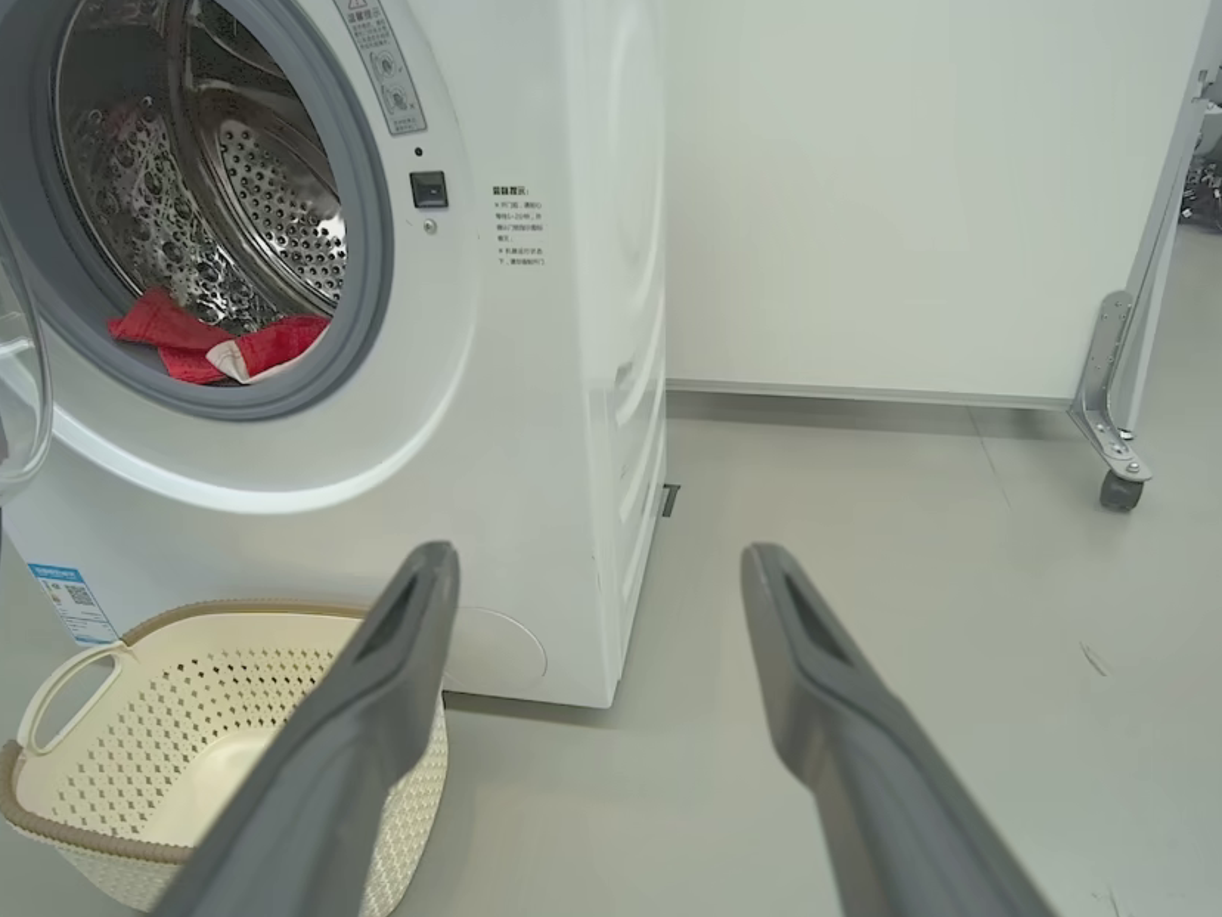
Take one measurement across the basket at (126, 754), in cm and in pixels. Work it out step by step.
Actual size ≈ 23.3 cm
Edge pixels: (58, 848), (239, 603)
Apparent size = √((239 − 58)² + (848 − 603)²) = 305 px
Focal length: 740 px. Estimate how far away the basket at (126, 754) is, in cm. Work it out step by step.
Depth = focal length × actual size / apparent size = 740 × 23.3 / 305 = 56.5 cm
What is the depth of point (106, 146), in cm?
57.2
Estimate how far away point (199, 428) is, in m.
0.58
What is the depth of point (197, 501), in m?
0.60
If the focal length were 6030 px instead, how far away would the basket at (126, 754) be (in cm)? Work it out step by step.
Depth = focal length × actual size / apparent size = 6030 × 23.3 / 305 = 460.7 cm
